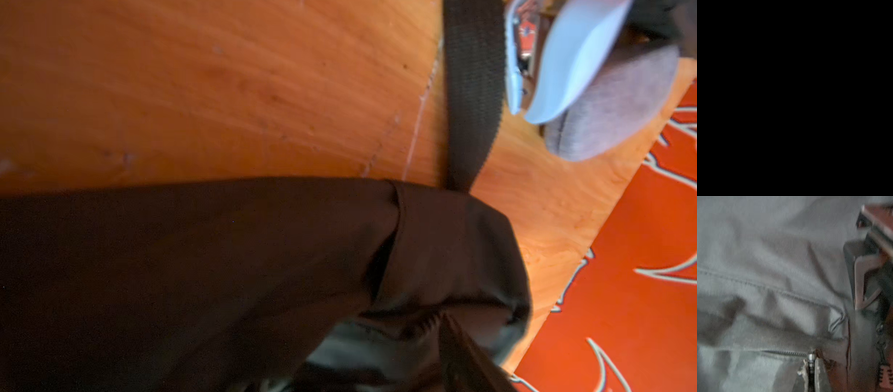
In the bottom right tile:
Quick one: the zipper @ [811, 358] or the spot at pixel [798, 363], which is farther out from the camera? spot at pixel [798, 363]
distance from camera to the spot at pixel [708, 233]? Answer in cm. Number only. 12.2
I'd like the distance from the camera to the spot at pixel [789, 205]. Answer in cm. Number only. 14.5
